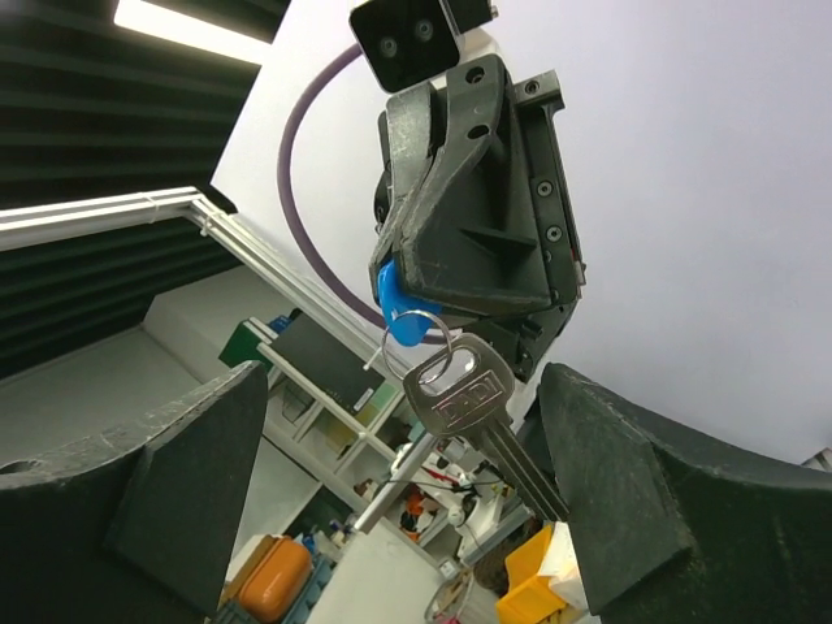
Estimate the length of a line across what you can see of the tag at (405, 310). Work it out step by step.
Real size ≈ 1.8 cm
Endpoints: (377, 282), (426, 332)
Apparent size = √((426 − 377)² + (332 − 282)²) = 70 px
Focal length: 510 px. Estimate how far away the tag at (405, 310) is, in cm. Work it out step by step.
Distance = focal length × real size ÷ apparent size = 510 × 1.8 ÷ 70 = 13.1 cm
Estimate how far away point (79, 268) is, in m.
3.263
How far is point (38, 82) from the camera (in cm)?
210.1
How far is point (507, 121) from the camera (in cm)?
20.0
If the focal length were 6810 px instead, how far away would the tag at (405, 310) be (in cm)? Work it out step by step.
Distance = focal length × real size ÷ apparent size = 6810 × 1.8 ÷ 70 = 175.1 cm
